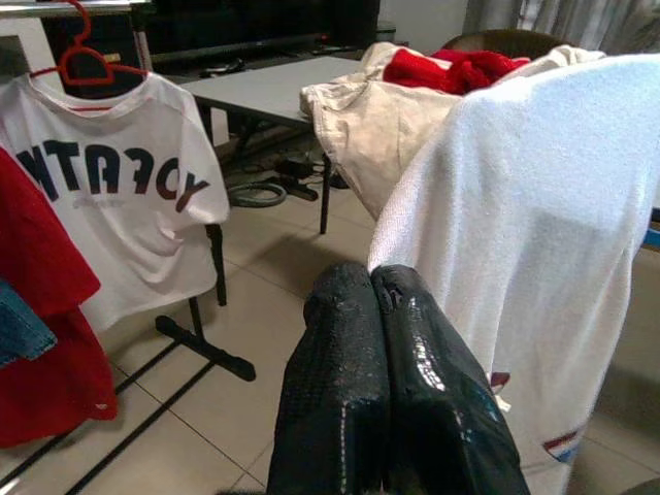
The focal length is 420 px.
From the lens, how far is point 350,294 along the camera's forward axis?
0.251 ft

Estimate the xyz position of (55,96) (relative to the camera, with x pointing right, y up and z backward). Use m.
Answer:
(-0.480, 0.263, -0.715)

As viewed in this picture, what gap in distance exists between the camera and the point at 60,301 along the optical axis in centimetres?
64.6

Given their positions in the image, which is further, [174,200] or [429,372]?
[174,200]

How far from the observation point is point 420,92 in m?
0.816

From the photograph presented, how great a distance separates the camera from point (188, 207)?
857mm

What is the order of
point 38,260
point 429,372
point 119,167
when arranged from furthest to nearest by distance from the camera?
point 119,167 > point 38,260 > point 429,372

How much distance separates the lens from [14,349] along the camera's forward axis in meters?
0.577

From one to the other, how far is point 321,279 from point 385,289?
0.057 ft

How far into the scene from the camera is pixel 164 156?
0.816m

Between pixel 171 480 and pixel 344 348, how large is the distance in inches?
41.08

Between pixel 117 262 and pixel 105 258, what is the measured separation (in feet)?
0.085

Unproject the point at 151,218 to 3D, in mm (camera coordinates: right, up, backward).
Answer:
(-385, 65, -879)

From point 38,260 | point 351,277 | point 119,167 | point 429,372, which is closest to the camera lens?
point 429,372

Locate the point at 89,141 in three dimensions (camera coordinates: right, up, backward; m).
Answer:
(-0.452, 0.199, -0.767)

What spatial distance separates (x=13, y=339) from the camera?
0.570 meters

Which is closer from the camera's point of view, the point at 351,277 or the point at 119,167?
the point at 351,277

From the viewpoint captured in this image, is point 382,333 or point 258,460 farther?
point 258,460

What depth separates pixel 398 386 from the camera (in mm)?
60

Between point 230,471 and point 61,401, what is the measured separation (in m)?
0.381

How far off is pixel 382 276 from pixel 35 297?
28.40 inches

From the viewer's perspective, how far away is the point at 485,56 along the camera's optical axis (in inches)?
32.31

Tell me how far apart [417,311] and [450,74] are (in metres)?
0.883
